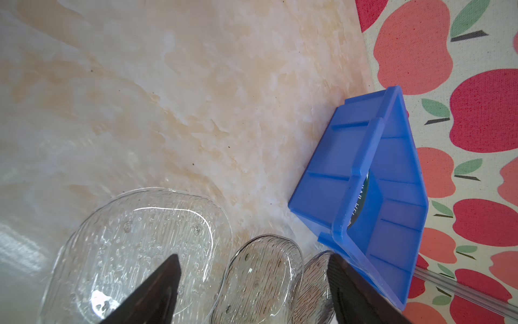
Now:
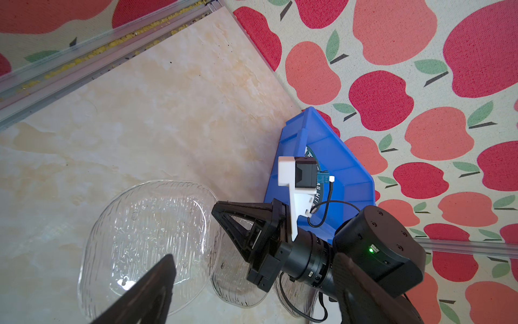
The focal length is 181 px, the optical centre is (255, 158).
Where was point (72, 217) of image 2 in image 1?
[89, 150]
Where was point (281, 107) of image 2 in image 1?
[359, 83]
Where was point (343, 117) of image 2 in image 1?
[428, 119]
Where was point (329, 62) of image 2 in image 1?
[451, 39]
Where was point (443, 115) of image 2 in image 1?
out of view
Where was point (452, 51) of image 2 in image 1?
out of view
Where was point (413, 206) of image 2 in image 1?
[458, 245]
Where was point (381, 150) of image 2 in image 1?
[456, 174]
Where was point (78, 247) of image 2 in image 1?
[91, 192]
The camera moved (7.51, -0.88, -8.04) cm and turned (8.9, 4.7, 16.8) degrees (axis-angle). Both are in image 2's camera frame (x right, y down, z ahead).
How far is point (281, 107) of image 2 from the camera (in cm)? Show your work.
Match in image 1: (359, 83)
Lens distortion: small
Without the rotation = (359, 83) rotated by (-8.9, -4.7, -16.8) degrees = (316, 94)
Parallax in x = 316 - 281 = 35 px
Pixels from centre = 316 - 255 = 61 px
Depth = (focal length * move right - pixels from centre * move ahead) / parallax = (181 * 7.51 - 61 * (-8.04)) / 35 = (1359.31 - (-490.44)) / 35 = 1849.75 / 35 = 52.9 cm
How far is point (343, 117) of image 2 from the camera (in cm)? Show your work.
Match in image 1: (428, 119)
Lens distortion: small
Without the rotation = (428, 119) rotated by (-8.9, -4.7, -16.8) degrees = (384, 108)
Parallax in x = 384 - 343 = 41 px
Pixels from centre = 384 - 255 = 129 px
Depth = (focal length * move right - pixels from centre * move ahead) / parallax = (181 * 7.51 - 129 * (-8.04)) / 41 = (1359.31 - (-1037.16)) / 41 = 2396.47 / 41 = 58.5 cm
